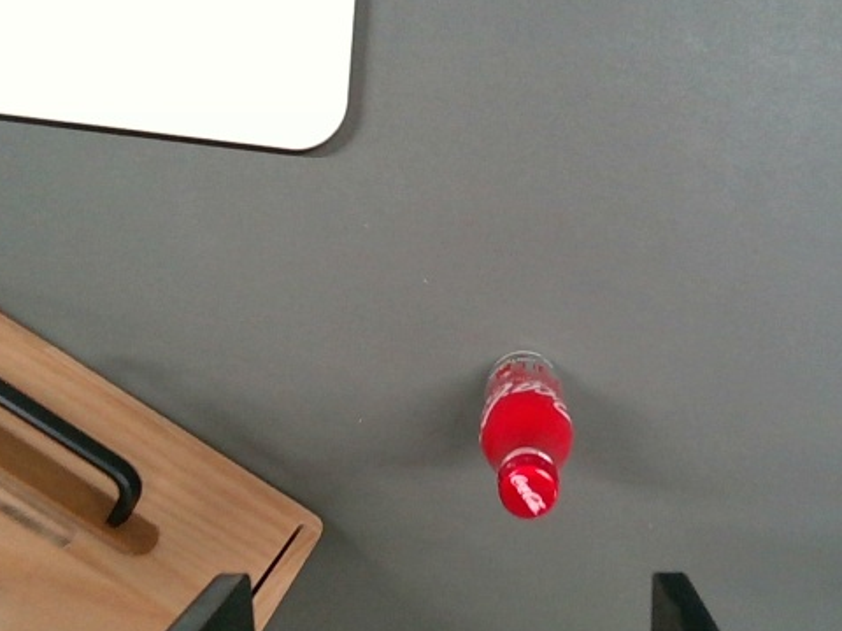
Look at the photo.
Is the bottle on the gripper's right or left side?
[a] right
[b] left
[a] right
How far to go forward till I'm level with the bottle?
[a] 0.09m
[b] 0.19m
[c] 0.80m
[d] 0.39m
[b] 0.19m
